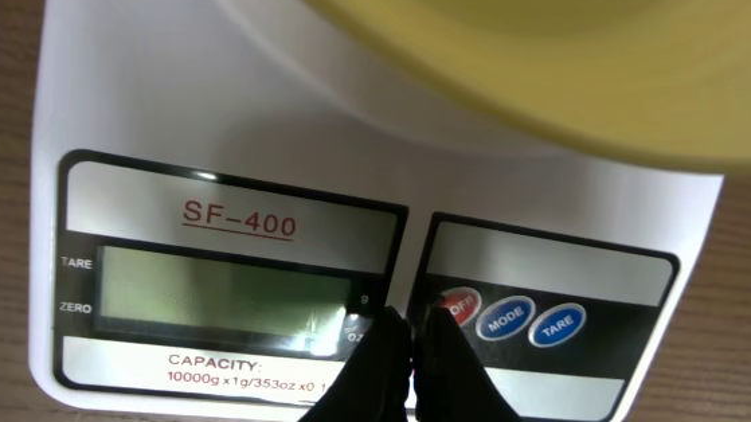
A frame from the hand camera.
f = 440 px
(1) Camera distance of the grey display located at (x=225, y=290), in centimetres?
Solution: Looks like 9.3 cm.
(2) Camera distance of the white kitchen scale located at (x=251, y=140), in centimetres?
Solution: Looks like 8.5 cm.
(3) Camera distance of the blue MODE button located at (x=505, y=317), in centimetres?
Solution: Looks like 10.6 cm.
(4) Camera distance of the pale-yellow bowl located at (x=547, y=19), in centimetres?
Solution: Looks like 8.6 cm.
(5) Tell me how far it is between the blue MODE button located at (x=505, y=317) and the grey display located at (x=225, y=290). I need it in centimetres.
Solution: They're about 6.5 cm apart.
